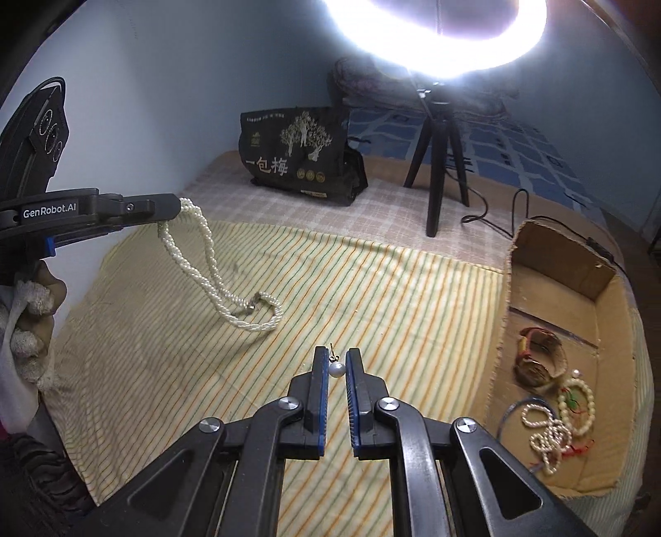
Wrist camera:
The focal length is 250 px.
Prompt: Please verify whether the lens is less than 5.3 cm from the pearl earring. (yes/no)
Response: no

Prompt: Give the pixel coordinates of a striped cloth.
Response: (372,288)

